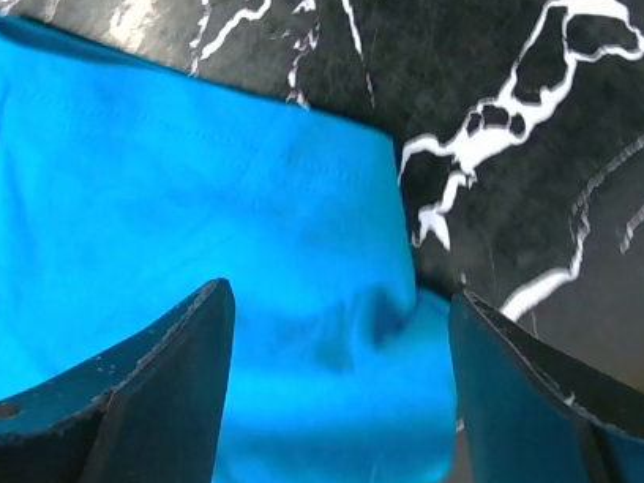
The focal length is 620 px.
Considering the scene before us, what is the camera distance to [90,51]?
17.4 centimetres

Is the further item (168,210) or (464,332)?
(168,210)

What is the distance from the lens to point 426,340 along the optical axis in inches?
7.19

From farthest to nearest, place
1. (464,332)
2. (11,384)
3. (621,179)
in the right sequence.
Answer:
(11,384) > (621,179) > (464,332)

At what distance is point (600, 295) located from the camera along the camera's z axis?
0.181 metres

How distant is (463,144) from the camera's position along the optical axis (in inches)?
6.72

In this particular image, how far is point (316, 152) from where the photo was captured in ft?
0.573

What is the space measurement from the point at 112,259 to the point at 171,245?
0.020m

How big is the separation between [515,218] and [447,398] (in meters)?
0.058

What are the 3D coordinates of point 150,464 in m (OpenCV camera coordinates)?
(-0.025, 0.032, 0.090)

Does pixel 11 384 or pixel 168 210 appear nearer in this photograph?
pixel 168 210

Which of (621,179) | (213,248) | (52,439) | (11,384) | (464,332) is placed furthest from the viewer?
(11,384)

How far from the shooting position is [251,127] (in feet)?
0.576

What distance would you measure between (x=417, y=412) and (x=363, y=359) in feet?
0.084

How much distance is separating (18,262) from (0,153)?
0.115 feet

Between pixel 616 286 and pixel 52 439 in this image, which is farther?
pixel 616 286

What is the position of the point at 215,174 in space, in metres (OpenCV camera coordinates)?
(-0.031, -0.020, 0.181)

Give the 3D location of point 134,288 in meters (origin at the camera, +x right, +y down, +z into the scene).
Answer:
(-0.059, 0.015, 0.197)

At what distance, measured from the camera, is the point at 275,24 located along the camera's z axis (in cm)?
16.6

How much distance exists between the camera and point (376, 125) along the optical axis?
0.172 m

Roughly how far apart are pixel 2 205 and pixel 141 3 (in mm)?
76

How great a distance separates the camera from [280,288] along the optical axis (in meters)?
0.188

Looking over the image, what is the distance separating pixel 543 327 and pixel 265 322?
85 millimetres
